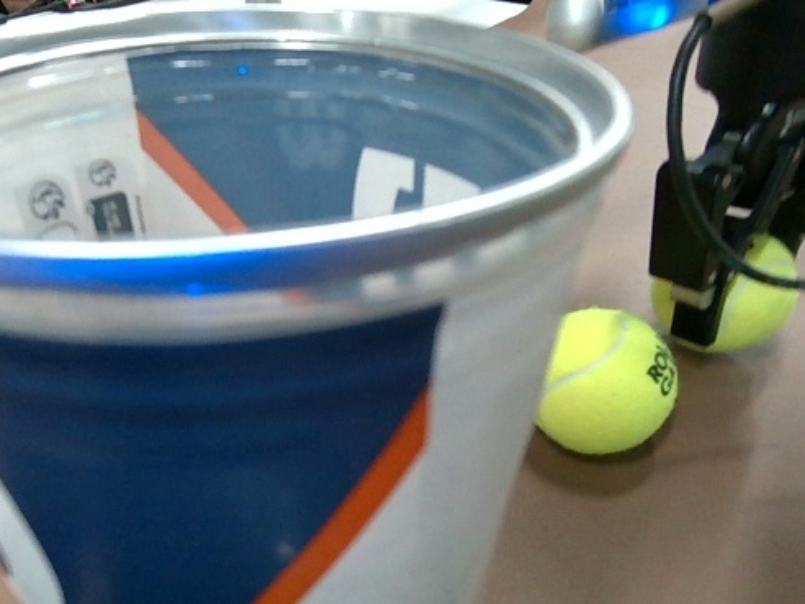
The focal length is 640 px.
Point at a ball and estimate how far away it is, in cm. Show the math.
Position in the image: (612, 377)
Endpoints: (597, 453), (626, 312)
Size in the image = √((626 - 597)² + (453 - 312)²) = 144 px
Real size ≈ 6.6 cm
Depth = focal length · real size / size in the image = 640 · 6.6 / 144 = 29.3 cm
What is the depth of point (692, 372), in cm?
35.7
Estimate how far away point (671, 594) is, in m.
0.255
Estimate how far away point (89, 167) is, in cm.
11.8
